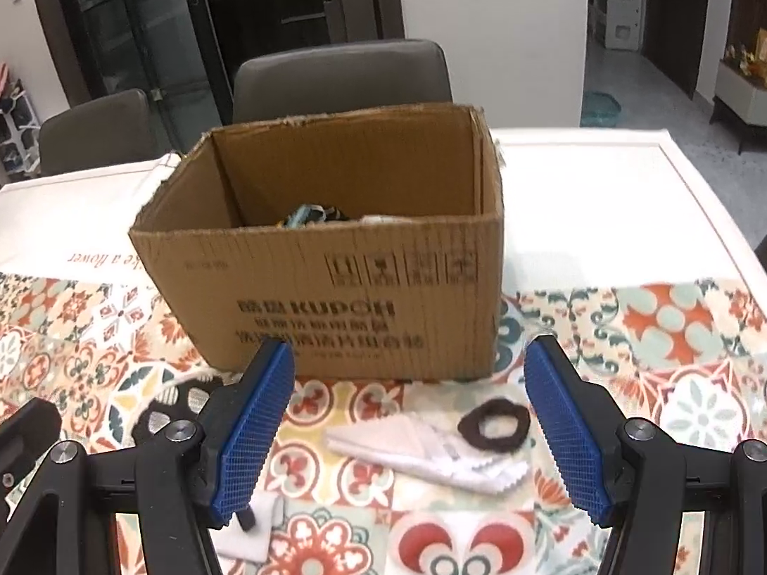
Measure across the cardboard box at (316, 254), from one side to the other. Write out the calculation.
Real span: about 20.6 cm
Opposite edges: (316, 115), (316, 378)
Span in the image = 378 - 115 = 263 px
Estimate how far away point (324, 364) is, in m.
0.301
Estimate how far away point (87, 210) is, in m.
0.574
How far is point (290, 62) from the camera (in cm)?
65.7
